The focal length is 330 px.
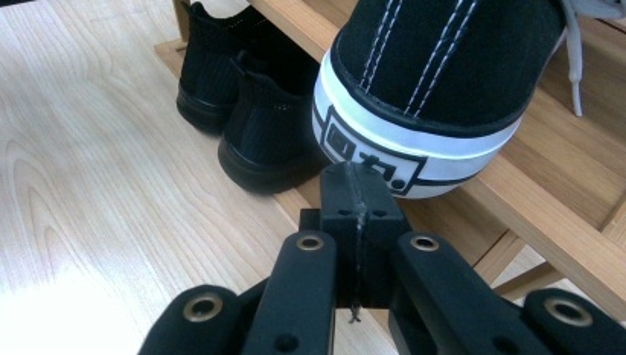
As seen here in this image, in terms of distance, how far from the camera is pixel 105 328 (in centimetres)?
25.1

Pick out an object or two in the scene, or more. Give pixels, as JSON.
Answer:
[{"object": "heel label", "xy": [358, 157]}]

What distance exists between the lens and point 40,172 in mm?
317

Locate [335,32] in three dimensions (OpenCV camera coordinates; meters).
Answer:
(0.012, -0.077, 0.176)

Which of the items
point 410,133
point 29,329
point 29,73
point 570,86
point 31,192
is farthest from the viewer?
point 29,73

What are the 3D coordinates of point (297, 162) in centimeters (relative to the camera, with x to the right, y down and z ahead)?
(-1.4, -1.4, 31.0)

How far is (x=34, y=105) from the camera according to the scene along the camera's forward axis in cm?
36.1

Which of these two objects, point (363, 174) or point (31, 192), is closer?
point (363, 174)

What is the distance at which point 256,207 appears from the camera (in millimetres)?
324

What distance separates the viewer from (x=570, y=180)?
0.142 m

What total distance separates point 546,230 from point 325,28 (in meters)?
0.140

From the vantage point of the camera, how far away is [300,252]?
71 mm

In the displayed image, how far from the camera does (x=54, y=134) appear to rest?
13.52 inches

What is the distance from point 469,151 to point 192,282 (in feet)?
0.801

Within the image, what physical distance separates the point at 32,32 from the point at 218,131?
1.011 feet

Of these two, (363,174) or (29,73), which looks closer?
(363,174)

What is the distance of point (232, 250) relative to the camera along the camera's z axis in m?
0.297

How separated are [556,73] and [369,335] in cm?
22.7
